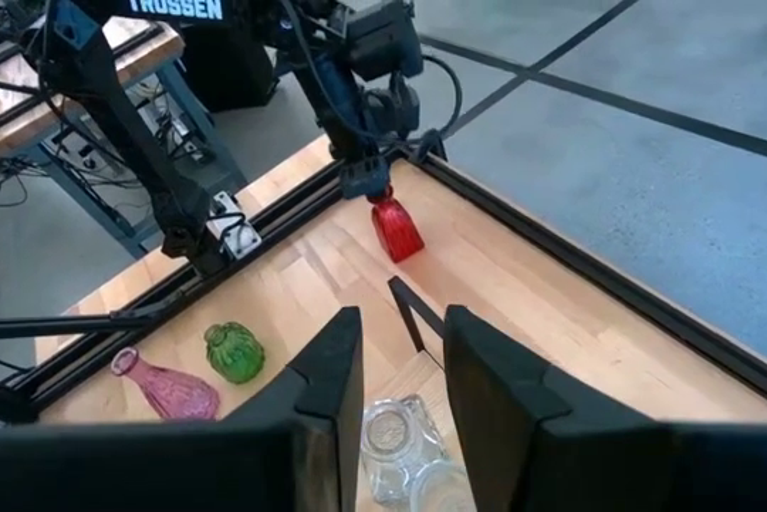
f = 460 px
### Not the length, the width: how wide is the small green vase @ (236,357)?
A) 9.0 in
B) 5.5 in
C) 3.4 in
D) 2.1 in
C)

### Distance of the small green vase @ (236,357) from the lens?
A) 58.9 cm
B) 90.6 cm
A)

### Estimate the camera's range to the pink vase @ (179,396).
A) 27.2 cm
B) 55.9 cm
B)

